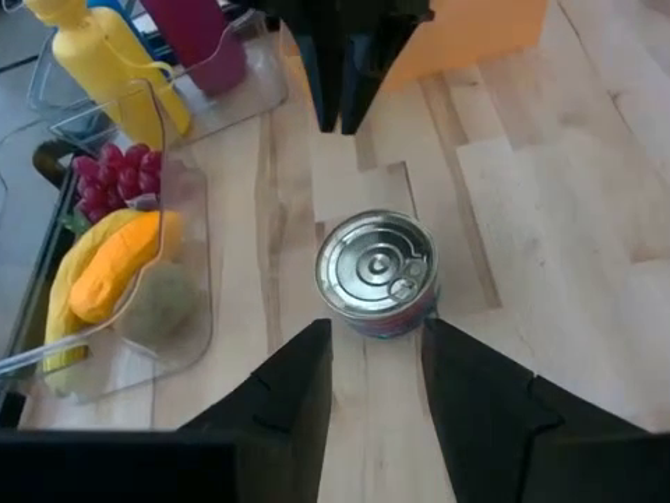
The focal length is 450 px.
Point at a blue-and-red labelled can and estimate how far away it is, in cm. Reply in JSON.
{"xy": [378, 257], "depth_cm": 30.2}
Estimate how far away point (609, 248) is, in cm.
30.9
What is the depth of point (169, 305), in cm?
35.3
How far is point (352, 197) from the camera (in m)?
0.399
